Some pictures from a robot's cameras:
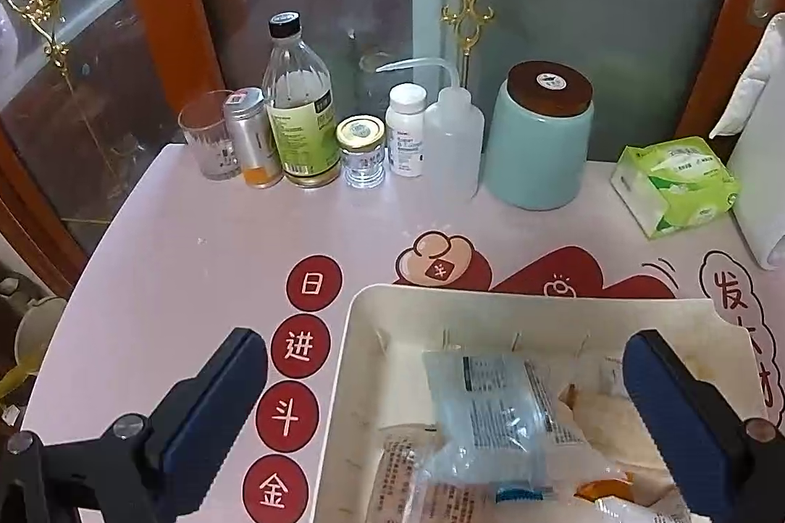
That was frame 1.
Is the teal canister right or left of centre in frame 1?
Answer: right
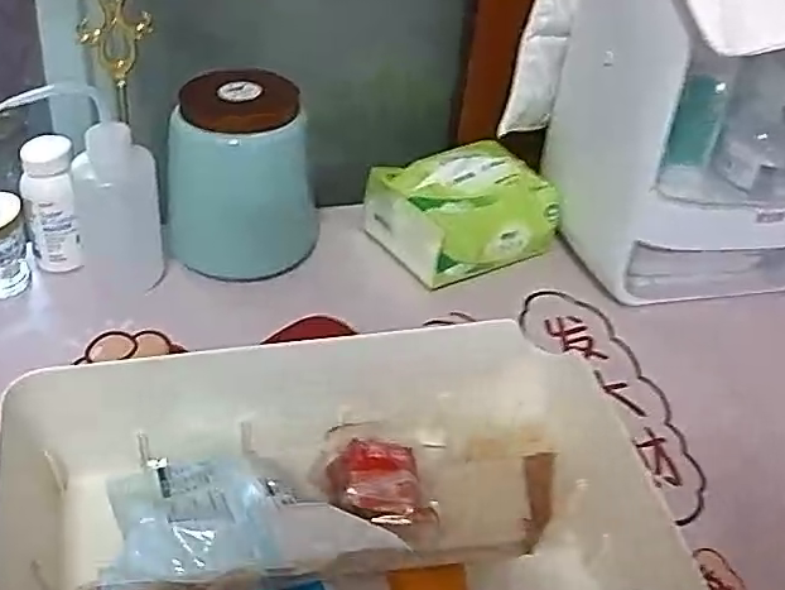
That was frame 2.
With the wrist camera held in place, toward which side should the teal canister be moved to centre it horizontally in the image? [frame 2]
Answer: right
